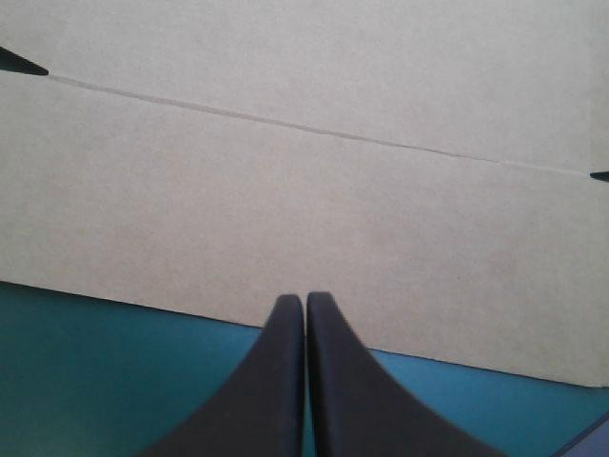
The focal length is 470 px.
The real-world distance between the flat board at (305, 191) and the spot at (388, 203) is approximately 4.1 centimeters.
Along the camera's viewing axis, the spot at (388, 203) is 23.1 centimeters out.
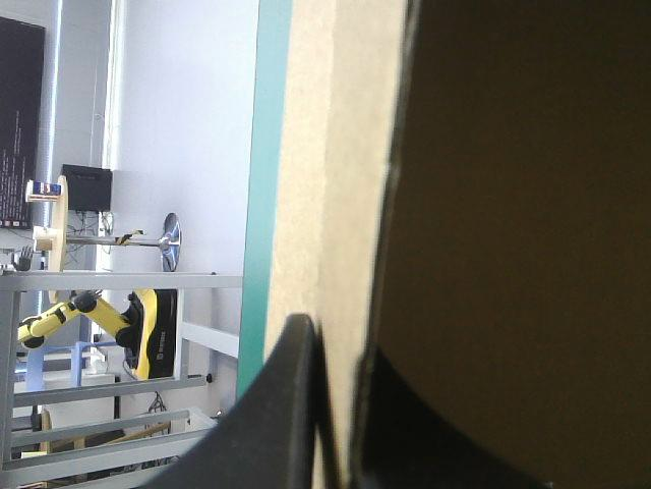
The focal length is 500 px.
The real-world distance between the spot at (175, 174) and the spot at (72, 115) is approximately 175.0 centimeters.
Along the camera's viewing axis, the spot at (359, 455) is 6.5 centimeters out.
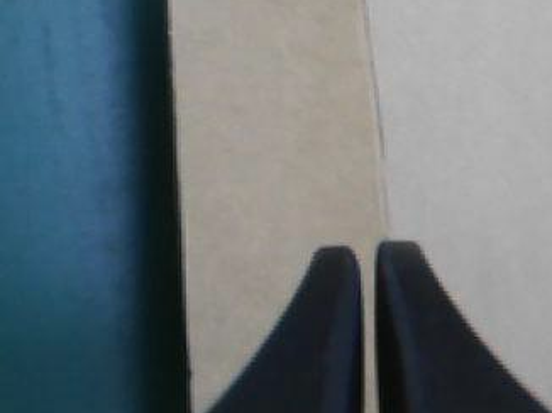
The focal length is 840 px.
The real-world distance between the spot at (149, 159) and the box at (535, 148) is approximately 16.1 centimeters.
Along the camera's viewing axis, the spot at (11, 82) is 29.2 centimeters out.
